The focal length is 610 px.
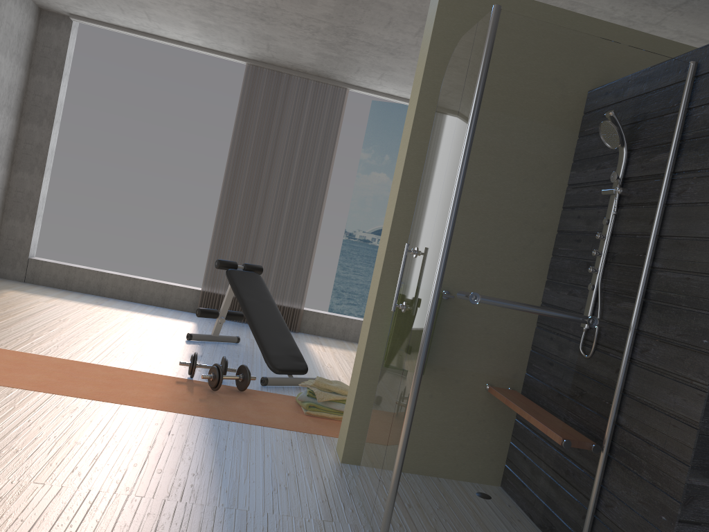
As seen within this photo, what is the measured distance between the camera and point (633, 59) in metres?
2.33

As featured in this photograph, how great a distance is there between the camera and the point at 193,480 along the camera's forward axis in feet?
8.51

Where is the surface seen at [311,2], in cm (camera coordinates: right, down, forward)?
(-32, -192, 449)

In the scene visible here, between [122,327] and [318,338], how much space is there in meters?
2.20

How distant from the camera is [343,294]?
38016mm

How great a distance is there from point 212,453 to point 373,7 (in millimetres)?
3169

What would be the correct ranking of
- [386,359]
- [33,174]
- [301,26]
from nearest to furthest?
[386,359]
[301,26]
[33,174]

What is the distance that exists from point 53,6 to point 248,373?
14.5ft

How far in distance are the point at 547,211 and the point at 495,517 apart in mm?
1196

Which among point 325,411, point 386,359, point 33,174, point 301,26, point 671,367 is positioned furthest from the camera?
point 33,174

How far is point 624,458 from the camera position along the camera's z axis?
235cm

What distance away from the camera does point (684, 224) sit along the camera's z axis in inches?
89.8

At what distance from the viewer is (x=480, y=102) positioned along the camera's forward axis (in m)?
2.25

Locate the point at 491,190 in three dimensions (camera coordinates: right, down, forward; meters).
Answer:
(0.51, -0.28, 2.28)

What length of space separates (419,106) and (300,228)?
380 cm

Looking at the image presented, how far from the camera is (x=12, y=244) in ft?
20.8

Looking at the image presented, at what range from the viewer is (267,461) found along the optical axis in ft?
9.72

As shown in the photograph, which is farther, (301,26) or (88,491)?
(301,26)

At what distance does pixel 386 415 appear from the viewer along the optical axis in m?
2.58

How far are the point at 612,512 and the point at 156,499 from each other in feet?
5.74

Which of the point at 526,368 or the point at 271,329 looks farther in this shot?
the point at 271,329

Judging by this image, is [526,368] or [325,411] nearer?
[526,368]

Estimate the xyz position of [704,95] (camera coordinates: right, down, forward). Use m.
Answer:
(1.32, -0.64, 2.31)
